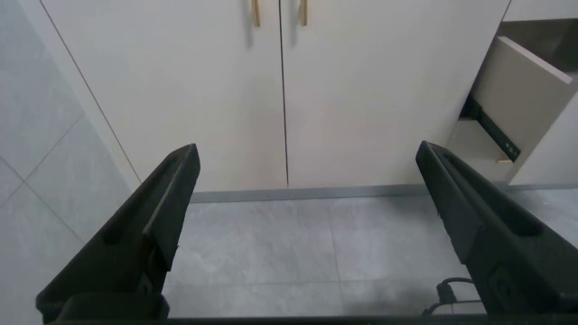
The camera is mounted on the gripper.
How much extra depth does the spot at <131, 162> have over the spot at <312, 60>? Answer in m.
0.173m farther.
Is the camera more than 0.3m away from the spot at <468, 27>?
Yes.
So how far away from us is the spot at <400, 310> in this picture? Answer in m.
It's 0.739m away.
I'd like to know the distance between the spot at <312, 60> and the spot at <285, 172>. Answer in m.
Close to 0.337m.
What distance is the spot at <187, 24> from the camera at? Answer in m.
The camera is 0.536m from the spot at <187, 24>.
Distance of the spot at <285, 172> from the lens? Answer in m.
The camera is 0.832m from the spot at <285, 172>.
